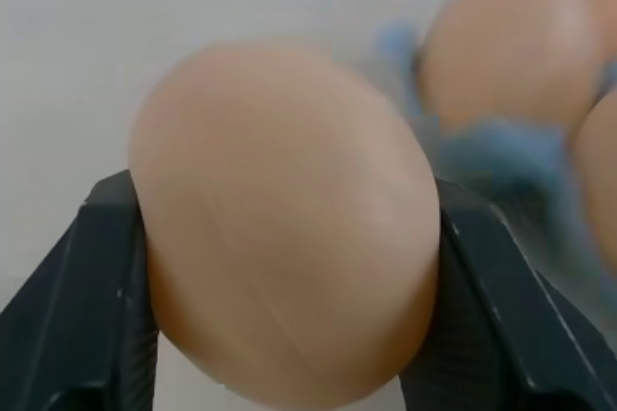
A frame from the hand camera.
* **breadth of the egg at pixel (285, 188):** 33 mm
